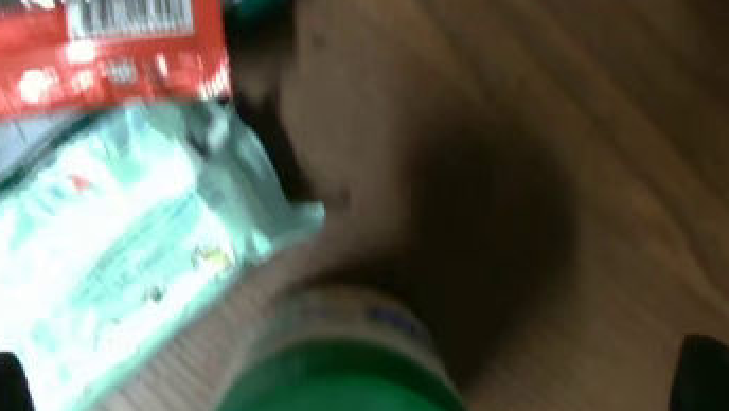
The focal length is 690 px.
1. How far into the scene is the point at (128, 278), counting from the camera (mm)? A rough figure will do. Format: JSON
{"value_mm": 192}
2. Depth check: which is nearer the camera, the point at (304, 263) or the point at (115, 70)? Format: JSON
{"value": "point at (115, 70)"}
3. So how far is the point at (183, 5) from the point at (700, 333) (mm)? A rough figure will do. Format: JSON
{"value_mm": 188}
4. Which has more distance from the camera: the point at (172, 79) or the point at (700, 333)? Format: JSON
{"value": "point at (700, 333)"}
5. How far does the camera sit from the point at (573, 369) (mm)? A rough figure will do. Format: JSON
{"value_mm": 227}
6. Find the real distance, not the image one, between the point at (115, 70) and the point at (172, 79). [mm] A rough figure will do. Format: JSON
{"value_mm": 15}
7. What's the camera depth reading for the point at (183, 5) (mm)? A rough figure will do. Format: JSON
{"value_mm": 176}
